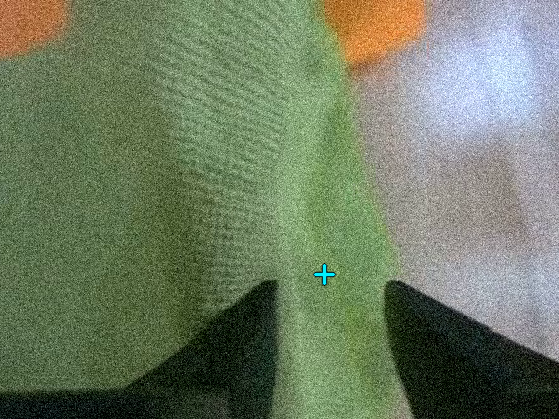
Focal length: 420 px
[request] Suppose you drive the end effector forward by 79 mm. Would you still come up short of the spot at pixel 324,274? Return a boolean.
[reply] false
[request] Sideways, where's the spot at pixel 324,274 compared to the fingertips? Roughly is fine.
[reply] left 3 mm
